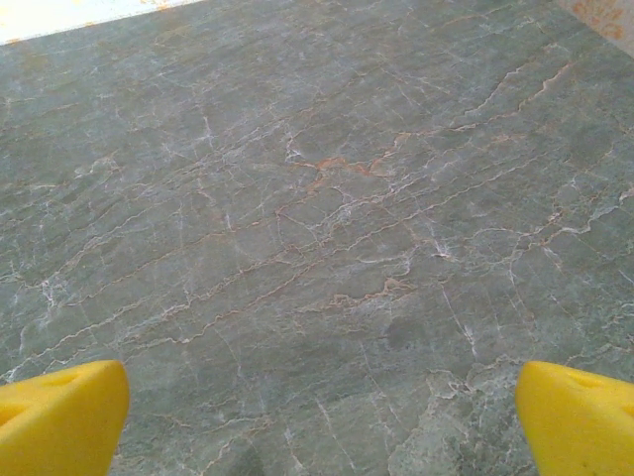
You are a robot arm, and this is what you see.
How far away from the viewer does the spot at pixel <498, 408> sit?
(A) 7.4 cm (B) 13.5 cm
(B) 13.5 cm
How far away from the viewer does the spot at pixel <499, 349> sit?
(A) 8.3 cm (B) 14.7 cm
(B) 14.7 cm
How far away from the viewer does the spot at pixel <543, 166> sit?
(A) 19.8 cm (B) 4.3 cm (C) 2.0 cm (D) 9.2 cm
(A) 19.8 cm
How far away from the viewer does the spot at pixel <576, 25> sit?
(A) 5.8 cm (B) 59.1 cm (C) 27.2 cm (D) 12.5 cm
(C) 27.2 cm
